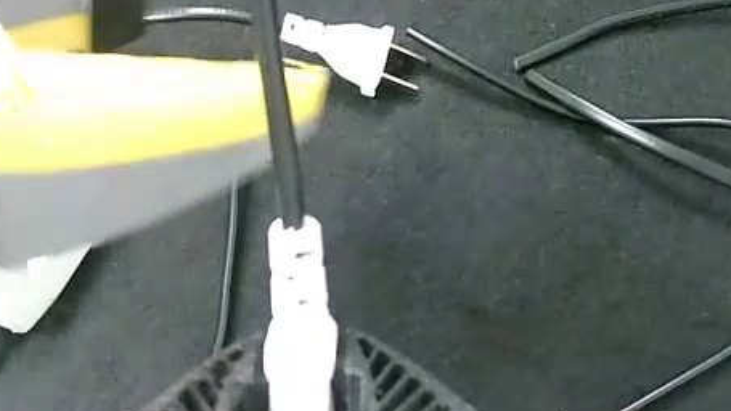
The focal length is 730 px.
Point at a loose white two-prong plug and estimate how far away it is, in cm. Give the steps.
Position in the image: (359, 50)
Edge pixels: (346, 81), (354, 22)
Apparent size = √((354 - 346)² + (81 - 22)²) = 60 px
Actual size ≈ 2.0 cm
Distance from the camera = focal length × actual size / apparent size = 730 × 2.0 / 60 = 24.3 cm
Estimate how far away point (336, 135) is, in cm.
25.9
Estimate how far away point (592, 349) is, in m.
0.22
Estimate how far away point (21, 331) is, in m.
0.24
